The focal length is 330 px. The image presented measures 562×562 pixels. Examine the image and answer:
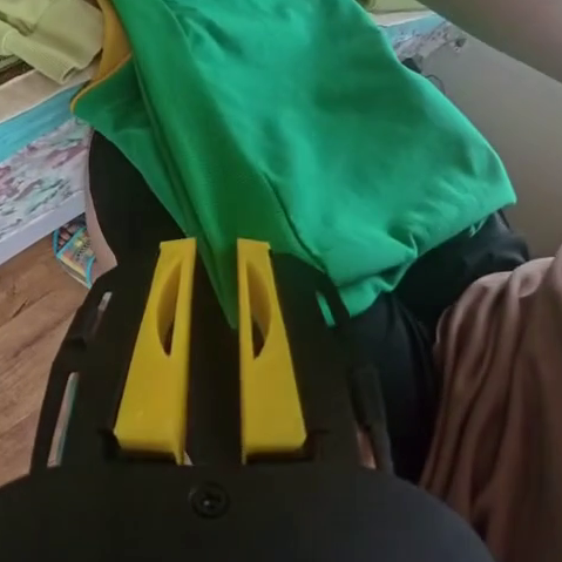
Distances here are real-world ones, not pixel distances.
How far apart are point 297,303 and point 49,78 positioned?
0.258 metres

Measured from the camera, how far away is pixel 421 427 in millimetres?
234

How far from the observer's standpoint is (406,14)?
0.631 m

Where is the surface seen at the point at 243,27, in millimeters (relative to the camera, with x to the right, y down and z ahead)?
(-28, -245, 261)

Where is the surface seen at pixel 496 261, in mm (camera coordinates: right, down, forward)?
(214, -14, 294)

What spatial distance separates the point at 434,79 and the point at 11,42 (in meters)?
1.854

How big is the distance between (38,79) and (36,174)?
0.451ft

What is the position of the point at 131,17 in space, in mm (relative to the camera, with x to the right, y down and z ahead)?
(-117, -218, 198)

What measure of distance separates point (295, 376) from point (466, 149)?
30.6 centimetres

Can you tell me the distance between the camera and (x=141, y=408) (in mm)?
66

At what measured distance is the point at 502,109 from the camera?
1.354 meters

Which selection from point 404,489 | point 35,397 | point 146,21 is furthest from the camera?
point 35,397

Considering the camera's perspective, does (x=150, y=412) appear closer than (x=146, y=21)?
Yes

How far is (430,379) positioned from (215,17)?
0.371 m

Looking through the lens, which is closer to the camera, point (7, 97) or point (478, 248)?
point (7, 97)

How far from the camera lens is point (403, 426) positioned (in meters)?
0.230

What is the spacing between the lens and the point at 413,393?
0.240 metres

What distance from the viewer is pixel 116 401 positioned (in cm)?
6.5

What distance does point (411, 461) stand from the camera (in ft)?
0.734

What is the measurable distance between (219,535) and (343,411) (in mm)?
37

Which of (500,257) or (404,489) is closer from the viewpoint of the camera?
(404,489)

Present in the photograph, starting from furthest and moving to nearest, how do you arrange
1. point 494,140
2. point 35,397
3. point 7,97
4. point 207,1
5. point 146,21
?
point 494,140 > point 35,397 > point 207,1 > point 146,21 > point 7,97

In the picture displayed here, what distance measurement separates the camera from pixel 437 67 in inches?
56.18
